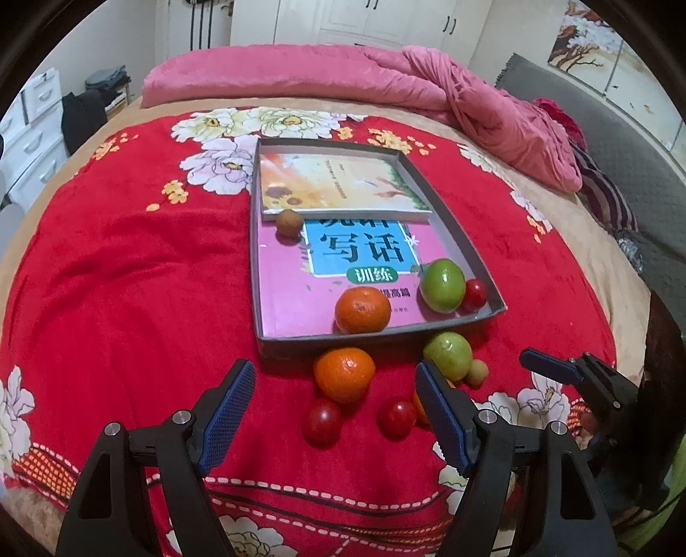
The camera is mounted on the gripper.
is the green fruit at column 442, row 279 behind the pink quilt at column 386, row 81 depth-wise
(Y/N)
N.
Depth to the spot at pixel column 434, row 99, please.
0.611 metres.
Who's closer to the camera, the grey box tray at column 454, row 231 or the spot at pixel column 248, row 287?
The spot at pixel column 248, row 287.
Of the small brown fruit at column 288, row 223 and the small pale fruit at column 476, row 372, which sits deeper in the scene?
The small brown fruit.
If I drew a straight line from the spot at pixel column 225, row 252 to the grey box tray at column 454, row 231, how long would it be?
0.252 metres.
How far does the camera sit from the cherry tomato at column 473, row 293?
0.224 metres.
